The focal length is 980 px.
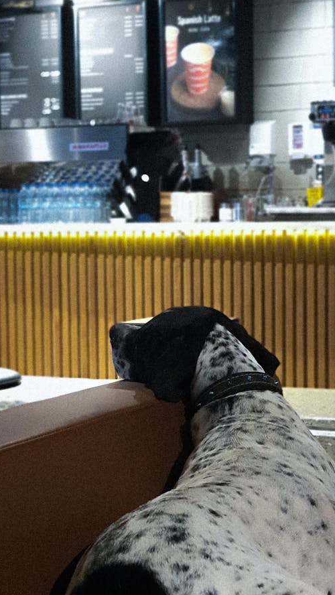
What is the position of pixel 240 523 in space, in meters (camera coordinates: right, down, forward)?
(0.12, 0.38, 1.67)

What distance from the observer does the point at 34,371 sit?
6.57m

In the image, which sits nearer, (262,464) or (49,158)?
(262,464)

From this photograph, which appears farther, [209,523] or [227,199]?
[227,199]

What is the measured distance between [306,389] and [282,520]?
1.76 m

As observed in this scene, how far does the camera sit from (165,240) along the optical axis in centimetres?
612

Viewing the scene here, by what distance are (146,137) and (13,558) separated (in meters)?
5.48

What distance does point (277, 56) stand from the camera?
8.79 metres

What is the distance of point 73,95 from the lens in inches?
366

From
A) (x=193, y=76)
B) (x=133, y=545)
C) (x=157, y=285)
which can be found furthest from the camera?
(x=193, y=76)

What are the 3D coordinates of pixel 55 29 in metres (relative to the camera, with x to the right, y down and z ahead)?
(-1.05, -2.51, 9.24)

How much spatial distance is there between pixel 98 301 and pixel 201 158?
2992 millimetres

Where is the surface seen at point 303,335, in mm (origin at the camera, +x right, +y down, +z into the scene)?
(820, 229, 5941)

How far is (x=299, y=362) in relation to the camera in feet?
19.5

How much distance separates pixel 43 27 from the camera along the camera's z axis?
366 inches

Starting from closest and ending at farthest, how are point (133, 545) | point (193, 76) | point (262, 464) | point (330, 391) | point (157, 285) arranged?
point (133, 545), point (262, 464), point (330, 391), point (157, 285), point (193, 76)

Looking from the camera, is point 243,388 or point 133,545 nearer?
point 133,545

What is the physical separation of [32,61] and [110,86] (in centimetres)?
87

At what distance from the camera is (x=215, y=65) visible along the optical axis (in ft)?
28.5

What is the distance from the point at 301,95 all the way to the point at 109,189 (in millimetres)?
3064

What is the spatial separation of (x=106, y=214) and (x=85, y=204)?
17 centimetres

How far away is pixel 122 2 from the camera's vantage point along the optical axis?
8924 millimetres

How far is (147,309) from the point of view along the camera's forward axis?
625 centimetres
